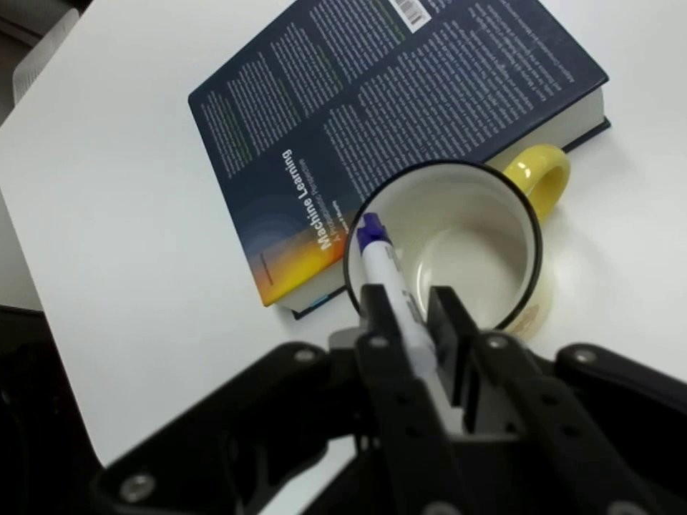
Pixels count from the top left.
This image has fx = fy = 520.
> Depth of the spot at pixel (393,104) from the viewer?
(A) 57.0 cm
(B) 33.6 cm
B
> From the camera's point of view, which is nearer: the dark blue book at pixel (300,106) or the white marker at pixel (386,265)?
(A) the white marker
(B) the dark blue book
A
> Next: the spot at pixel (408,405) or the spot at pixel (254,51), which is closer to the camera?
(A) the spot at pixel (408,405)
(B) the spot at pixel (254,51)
A
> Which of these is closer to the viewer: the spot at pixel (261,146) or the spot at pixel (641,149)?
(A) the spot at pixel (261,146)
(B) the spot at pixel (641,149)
B
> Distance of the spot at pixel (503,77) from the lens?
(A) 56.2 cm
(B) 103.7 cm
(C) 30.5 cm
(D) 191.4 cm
C
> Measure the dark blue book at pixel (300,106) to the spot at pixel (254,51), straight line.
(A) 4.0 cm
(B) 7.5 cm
B
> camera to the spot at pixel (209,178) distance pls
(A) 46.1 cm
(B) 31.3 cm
A
